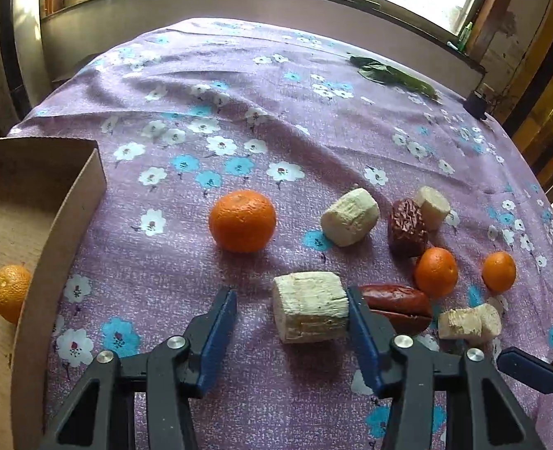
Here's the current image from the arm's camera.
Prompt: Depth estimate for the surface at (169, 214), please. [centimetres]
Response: 15.4

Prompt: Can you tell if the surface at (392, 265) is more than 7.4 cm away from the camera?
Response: yes

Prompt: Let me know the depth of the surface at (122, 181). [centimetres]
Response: 16.1

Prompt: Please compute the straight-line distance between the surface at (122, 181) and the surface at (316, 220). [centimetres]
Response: 14.5

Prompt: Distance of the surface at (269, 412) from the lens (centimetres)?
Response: 9.7

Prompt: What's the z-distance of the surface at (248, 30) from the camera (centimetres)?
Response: 42.5

